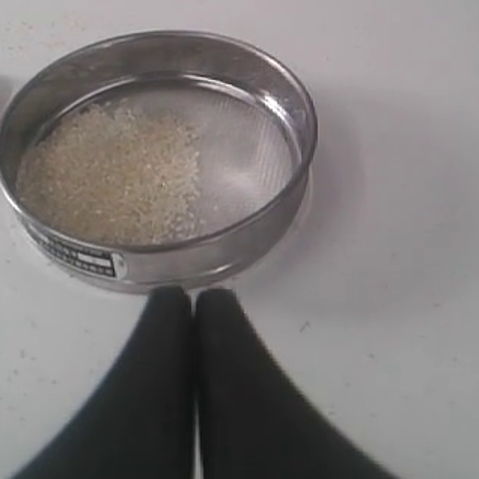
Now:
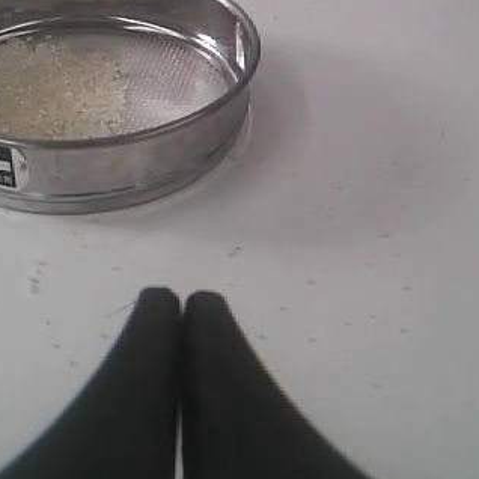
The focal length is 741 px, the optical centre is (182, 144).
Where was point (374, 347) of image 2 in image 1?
[427, 419]
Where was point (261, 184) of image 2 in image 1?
[324, 254]
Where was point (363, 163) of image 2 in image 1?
[415, 225]
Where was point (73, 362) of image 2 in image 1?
hidden
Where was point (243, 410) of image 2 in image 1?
on the gripper
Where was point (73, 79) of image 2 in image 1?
[150, 148]
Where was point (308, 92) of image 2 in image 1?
[362, 147]
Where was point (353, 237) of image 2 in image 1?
[407, 307]
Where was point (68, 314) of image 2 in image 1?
hidden
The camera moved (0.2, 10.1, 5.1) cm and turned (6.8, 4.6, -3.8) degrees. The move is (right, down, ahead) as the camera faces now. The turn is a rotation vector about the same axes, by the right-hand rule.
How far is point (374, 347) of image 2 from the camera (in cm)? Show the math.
Match in image 1: (427, 419)
Lens distortion: small
Corrected for the turn = (427, 419) rotated by (-6.8, -4.6, 3.8) degrees = (352, 531)
Disparity in y = 531 − 347 = 184 px
Pixels from centre = 531 − 144 = 387 px
Depth = (focal length × move down − pixels from centre × move ahead) / disparity = (741 × 10.1 − 387 × 5.1) / 184 = (7484.1 − 1973.7) / 184 = 5510.4 / 184 = 29.9 cm
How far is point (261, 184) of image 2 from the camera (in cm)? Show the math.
Match in image 1: (324, 254)
Lens distortion: small
Corrected for the turn = (324, 254) rotated by (-6.8, -4.6, 3.8) degrees = (255, 351)
Disparity in y = 351 − 184 = 167 px
Pixels from centre = 351 − 144 = 207 px
Depth = (focal length × move down − pixels from centre × move ahead) / disparity = (741 × 10.1 − 207 × 5.1) / 167 = (7484.1 − 1055.7) / 167 = 6428.4 / 167 = 38.5 cm
